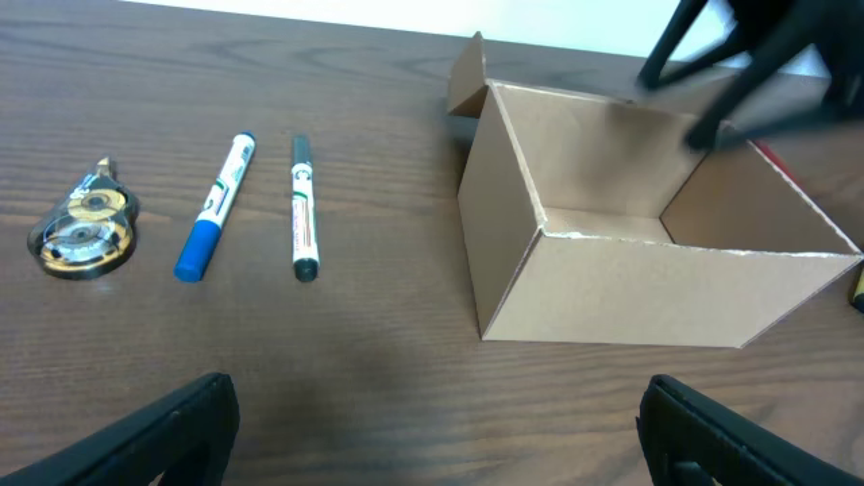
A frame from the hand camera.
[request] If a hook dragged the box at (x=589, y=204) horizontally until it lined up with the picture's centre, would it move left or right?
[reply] left
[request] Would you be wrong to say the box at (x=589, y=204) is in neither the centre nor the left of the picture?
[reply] no
